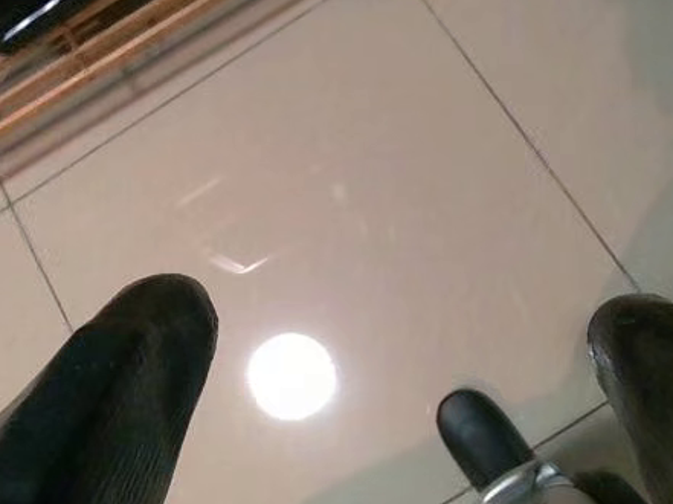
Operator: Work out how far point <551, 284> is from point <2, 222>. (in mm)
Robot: Close to 651 millimeters.
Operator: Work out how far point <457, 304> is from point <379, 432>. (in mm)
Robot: Close to 158 millimeters.
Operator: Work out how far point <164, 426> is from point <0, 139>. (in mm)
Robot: Close to 829 millimeters.
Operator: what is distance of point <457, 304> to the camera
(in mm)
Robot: Its depth is about 662 millimeters.
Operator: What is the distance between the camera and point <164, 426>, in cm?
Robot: Estimated at 8.0 centimeters.
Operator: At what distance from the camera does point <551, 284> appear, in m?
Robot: The camera is 0.646 meters from point <551, 284>.
